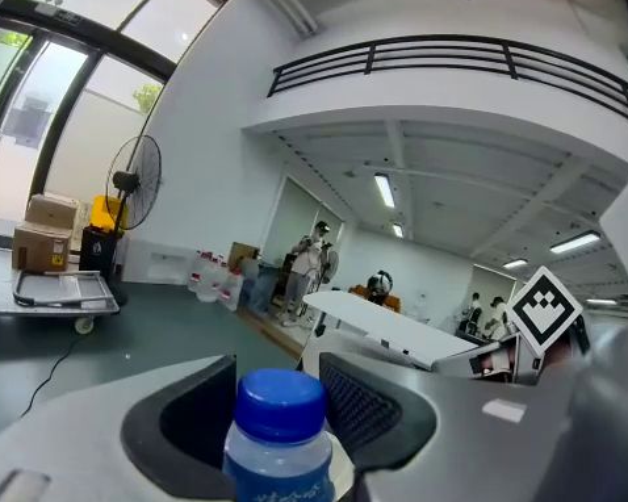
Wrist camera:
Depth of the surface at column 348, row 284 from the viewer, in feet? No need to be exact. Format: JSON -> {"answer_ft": 25}
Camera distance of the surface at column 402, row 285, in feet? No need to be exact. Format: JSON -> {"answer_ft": 22}
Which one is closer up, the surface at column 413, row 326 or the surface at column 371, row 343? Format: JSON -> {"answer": "surface at column 371, row 343"}
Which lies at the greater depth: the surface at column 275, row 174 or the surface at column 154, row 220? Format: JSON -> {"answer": "surface at column 275, row 174"}
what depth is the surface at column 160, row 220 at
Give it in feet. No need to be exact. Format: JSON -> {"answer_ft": 7}
